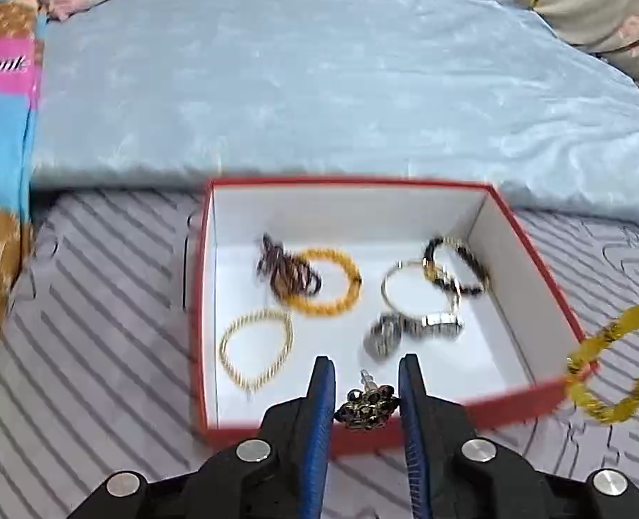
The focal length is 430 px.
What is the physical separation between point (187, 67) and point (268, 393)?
0.41 meters

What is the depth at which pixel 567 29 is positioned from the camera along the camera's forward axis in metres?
0.94

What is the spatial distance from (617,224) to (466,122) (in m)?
0.23

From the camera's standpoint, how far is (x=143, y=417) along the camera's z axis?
239 millimetres

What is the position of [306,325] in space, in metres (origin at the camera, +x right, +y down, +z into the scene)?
(-0.010, 0.046, 0.301)

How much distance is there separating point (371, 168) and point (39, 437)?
0.34 metres

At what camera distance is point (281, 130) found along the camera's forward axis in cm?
40.6

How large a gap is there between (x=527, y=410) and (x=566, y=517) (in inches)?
8.06

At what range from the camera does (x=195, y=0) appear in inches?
27.20

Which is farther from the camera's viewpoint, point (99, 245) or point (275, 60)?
point (275, 60)

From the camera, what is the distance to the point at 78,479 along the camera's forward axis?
7.96 inches

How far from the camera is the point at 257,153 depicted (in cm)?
37.6

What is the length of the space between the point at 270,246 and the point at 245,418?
13.4 cm

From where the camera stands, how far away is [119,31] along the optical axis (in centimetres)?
55.7

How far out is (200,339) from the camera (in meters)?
0.21

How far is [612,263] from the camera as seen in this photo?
38.7cm

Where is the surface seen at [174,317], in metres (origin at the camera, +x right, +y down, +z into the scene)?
(-0.103, 0.040, 0.292)

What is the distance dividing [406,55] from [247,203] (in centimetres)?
44.3

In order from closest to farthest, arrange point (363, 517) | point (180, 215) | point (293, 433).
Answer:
1. point (293, 433)
2. point (363, 517)
3. point (180, 215)

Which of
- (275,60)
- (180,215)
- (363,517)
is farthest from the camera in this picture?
(275,60)

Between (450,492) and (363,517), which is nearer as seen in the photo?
(450,492)

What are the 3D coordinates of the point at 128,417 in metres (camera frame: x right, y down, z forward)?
(-0.119, 0.096, 0.236)
